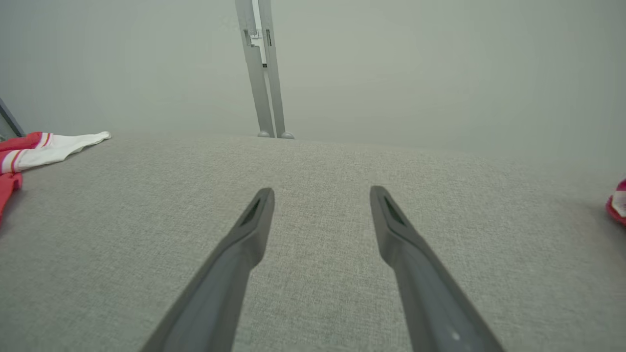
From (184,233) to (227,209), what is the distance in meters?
0.04

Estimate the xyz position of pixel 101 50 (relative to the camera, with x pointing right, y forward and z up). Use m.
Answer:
(-0.612, 0.674, 0.367)

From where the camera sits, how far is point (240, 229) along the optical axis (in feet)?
0.28

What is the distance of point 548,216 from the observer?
220 millimetres

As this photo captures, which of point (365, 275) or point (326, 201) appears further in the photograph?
point (326, 201)

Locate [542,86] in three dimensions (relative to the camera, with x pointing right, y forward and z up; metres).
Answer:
(0.483, 0.490, 0.189)

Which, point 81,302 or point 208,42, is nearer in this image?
point 81,302

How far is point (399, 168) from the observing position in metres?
0.30

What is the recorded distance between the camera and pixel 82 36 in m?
0.66

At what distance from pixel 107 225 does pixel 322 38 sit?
1.725 ft

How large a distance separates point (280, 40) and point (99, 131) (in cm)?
76.2

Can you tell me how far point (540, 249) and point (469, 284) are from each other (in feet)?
0.26

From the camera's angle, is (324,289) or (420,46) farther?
(420,46)

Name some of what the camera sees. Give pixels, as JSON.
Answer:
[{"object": "garment", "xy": [48, 147]}]

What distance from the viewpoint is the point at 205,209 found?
0.796ft

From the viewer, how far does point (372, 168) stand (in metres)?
0.30

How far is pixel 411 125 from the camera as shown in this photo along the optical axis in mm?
604

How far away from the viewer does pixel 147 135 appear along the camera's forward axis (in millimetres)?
443
